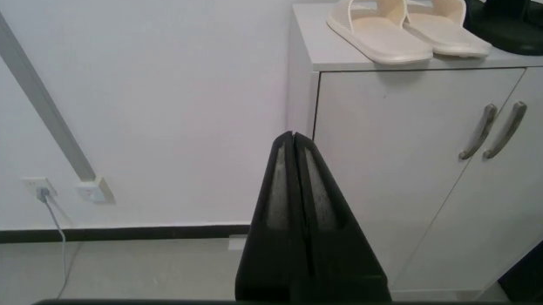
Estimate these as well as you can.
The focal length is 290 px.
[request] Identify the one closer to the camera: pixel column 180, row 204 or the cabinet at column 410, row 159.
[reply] The cabinet at column 410, row 159
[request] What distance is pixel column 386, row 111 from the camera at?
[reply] 0.325m
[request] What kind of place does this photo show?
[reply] It shows an indoor room with a white wall, a pale floor and a low storage unit.
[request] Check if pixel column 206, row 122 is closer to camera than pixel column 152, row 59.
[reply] No
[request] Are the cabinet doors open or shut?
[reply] Shut.
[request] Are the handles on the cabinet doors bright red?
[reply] No, they are metallic grey.
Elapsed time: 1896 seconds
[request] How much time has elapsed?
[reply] 1896 seconds
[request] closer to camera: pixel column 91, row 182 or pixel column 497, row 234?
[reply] Pixel column 497, row 234
